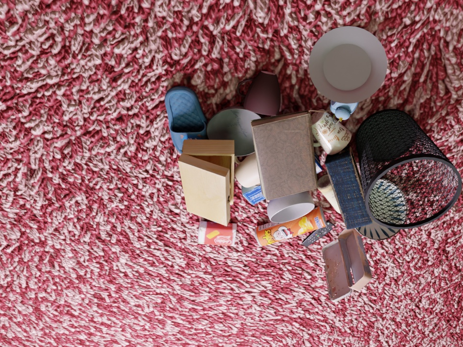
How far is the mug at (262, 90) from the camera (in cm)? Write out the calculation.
Endpoints: (262, 70), (262, 115)
Actual size ≈ 10.4 cm
Size in the image = 115 - 70 = 45 px
Focal length ≈ 440 px
Distance = focal length · actual size / size in the image = 440 · 10.4 / 45 = 101.7 cm
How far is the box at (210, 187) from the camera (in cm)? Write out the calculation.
Endpoints: (207, 139), (206, 219)
Actual size ≈ 20.3 cm
Size in the image = √((207 - 206)² + (219 - 139)²) = 80 px
Distance = focal length · actual size / size in the image = 440 · 20.3 / 80 = 111.7 cm
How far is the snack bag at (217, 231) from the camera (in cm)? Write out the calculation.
Endpoints: (198, 232), (236, 235)
Actual size ≈ 11.4 cm
Size in the image = √((236 - 198)² + (235 - 232)²) = 38 px
Distance = focal length · actual size / size in the image = 440 · 11.4 / 38 = 132.0 cm
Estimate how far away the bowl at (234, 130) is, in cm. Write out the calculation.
Endpoints: (211, 118), (260, 118)
Actual size ≈ 12.3 cm
Size in the image = 260 - 211 = 49 px
Distance = focal length · actual size / size in the image = 440 · 12.3 / 49 = 110.4 cm
